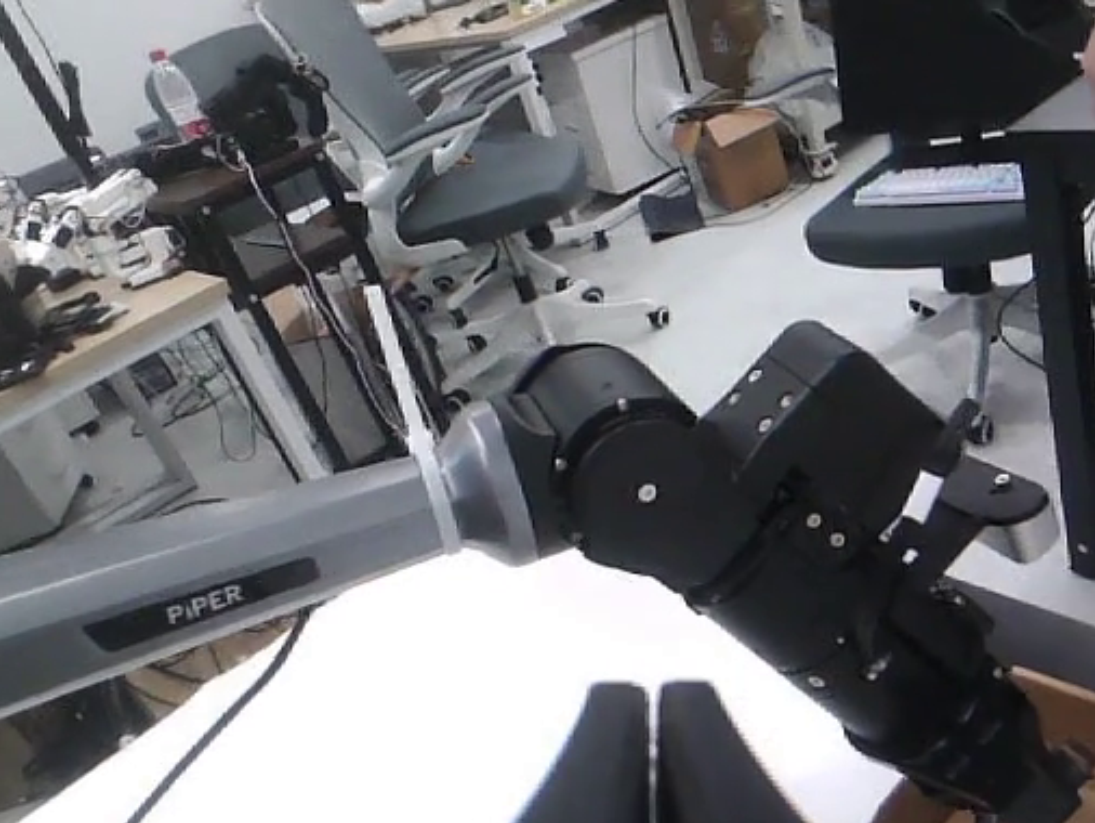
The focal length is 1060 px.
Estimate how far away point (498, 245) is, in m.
2.783
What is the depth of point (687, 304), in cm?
283.4
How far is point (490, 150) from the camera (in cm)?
287.2
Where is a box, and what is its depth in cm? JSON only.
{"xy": [739, 152], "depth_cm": 316.7}
